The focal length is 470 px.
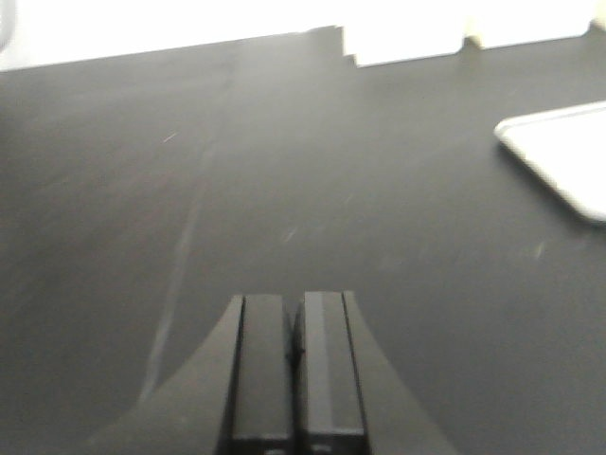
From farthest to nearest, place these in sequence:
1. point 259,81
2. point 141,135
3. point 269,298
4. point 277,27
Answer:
point 277,27
point 259,81
point 141,135
point 269,298

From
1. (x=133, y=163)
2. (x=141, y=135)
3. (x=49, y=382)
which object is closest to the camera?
(x=49, y=382)

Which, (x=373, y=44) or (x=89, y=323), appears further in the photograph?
(x=373, y=44)

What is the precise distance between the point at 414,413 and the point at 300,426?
0.018 meters

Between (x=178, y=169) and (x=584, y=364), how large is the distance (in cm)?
35.1

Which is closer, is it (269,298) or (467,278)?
(269,298)

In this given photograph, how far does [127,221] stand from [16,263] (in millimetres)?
84

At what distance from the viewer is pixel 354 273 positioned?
0.992ft

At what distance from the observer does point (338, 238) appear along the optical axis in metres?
0.333

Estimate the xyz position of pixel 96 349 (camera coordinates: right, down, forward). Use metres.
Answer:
(-0.117, 0.084, 0.278)

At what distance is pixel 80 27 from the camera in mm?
769

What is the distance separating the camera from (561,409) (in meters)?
0.216

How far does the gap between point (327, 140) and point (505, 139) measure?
0.157 m

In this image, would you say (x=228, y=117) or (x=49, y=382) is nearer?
(x=49, y=382)

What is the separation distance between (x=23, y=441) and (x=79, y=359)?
0.162 ft

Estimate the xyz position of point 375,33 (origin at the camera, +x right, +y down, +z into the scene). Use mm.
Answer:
(100, -212, 570)

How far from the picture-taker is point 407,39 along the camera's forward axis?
57.8cm

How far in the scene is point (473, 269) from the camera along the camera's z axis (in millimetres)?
293

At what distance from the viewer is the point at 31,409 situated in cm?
25.0

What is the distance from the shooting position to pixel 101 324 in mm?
294

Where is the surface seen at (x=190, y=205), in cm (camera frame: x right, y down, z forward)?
(-8.6, -0.2, 39.3)

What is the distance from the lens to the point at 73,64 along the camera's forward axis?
0.780 m

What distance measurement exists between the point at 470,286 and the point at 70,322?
25.0 cm
